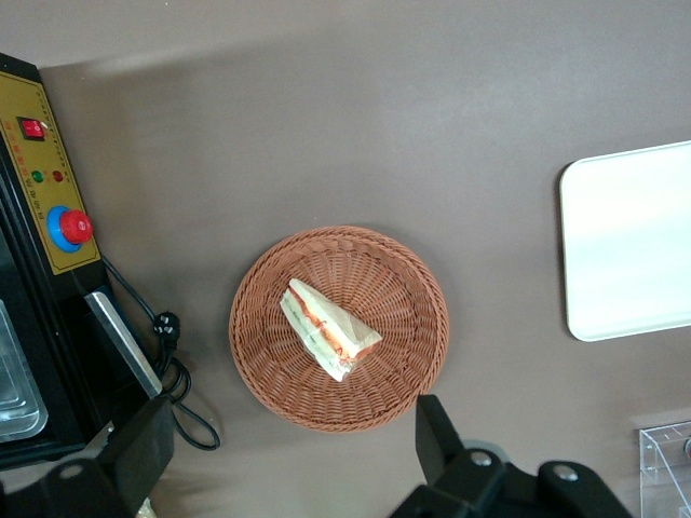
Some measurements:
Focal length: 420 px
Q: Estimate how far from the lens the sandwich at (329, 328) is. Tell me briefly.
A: Maybe 50.9cm.
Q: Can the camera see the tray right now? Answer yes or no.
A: yes
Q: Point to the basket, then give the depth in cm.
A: (409, 269), 54.3cm
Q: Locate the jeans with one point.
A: I'd need a view that shows the jeans, and this one doesn't.
